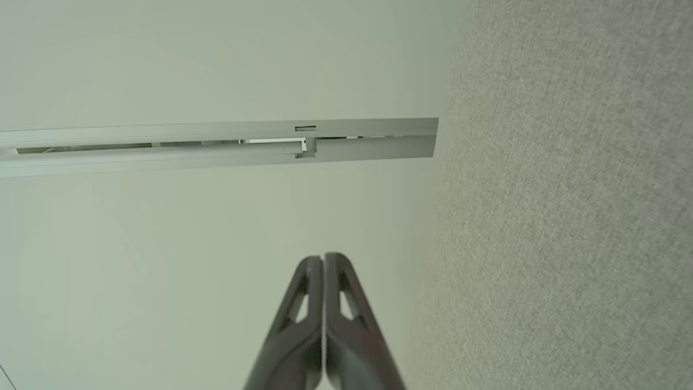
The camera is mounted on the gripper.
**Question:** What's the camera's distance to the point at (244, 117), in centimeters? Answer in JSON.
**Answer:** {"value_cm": 70.9}

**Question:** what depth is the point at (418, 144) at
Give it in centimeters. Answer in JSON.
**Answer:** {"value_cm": 77.5}

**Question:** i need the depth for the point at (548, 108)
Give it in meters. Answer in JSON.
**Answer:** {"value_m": 0.226}

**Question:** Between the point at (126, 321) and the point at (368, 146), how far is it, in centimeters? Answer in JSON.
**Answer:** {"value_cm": 67.1}

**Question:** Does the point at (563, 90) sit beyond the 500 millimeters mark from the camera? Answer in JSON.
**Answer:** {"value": false}

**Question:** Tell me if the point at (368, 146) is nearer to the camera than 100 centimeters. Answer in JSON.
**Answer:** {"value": true}

